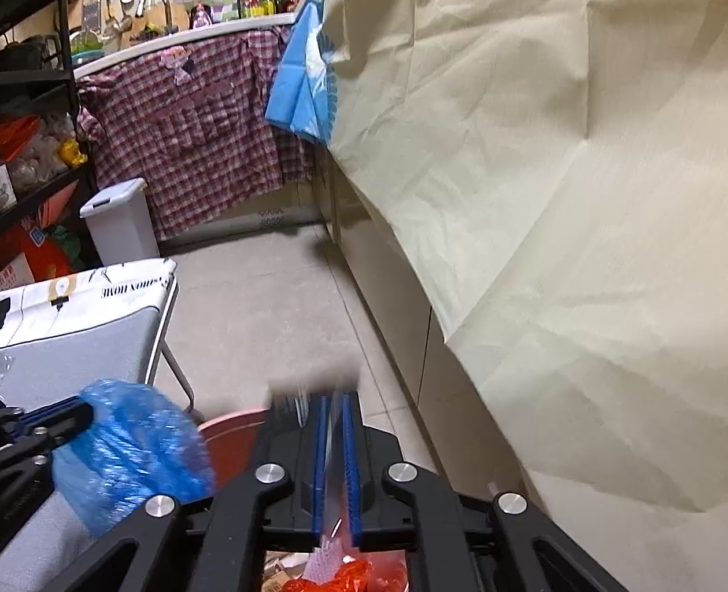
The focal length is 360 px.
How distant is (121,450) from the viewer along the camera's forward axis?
0.498 ft

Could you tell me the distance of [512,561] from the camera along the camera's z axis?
0.048 m

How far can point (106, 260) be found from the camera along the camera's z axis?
37.17 inches

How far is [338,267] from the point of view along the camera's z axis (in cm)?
110.6

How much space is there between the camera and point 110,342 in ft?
1.100

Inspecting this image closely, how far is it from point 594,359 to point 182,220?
52.42 inches

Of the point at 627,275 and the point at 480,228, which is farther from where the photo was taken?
the point at 480,228

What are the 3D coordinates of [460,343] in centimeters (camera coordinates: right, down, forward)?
(3.7, 1.8, 13.3)

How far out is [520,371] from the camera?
0.337 feet

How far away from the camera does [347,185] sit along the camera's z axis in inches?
30.20

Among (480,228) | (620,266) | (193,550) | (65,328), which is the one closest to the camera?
(193,550)

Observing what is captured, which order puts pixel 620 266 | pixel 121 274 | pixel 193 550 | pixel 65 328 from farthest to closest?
pixel 121 274 → pixel 65 328 → pixel 620 266 → pixel 193 550

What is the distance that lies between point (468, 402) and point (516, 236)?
0.262 meters

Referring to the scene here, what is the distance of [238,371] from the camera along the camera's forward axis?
746 mm

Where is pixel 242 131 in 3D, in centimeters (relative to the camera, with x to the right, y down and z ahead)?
(-40.2, -57.3, 107.6)

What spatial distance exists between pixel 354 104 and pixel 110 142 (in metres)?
1.079

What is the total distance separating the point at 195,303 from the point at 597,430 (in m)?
1.056

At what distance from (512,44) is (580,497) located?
0.181 metres

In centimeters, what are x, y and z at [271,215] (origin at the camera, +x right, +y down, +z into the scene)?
(-35.5, -31.7, 132.9)

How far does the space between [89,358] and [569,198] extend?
0.451m

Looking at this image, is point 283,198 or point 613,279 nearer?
point 613,279

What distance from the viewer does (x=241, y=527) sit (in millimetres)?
55

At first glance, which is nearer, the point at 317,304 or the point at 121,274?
the point at 121,274
